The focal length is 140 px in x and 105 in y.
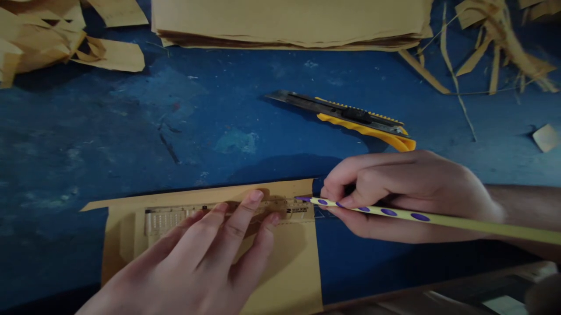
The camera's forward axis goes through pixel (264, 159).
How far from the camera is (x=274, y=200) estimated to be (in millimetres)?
144

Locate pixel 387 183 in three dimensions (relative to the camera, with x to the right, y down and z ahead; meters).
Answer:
(0.074, 0.019, 0.084)

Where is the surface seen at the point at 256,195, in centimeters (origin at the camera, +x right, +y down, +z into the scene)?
(-0.8, 4.7, 13.4)

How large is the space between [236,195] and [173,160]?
0.250 ft

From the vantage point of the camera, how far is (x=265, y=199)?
5.62 inches

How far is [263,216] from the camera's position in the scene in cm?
14.2

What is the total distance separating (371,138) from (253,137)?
135 mm

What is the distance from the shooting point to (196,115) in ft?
0.46

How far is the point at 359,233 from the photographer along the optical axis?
0.10 metres

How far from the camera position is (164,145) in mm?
137

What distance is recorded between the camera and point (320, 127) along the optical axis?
0.15 meters

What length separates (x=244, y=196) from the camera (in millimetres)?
140

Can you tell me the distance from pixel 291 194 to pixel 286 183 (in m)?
0.02

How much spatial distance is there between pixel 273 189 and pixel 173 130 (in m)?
0.13

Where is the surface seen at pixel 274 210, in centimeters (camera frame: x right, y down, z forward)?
(1.0, 7.0, 14.3)

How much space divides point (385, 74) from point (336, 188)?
0.19 meters

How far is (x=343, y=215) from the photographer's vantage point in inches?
4.41
